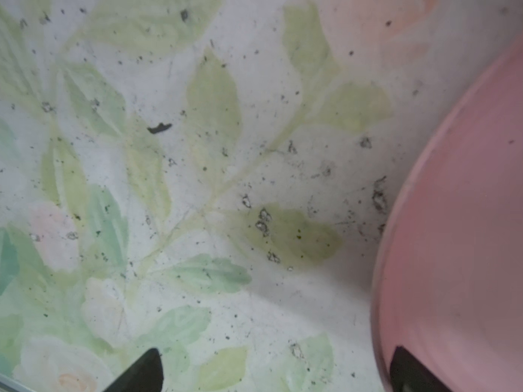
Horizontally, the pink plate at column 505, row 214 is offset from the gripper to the right.
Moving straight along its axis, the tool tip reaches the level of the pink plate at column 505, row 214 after 0.021 m.
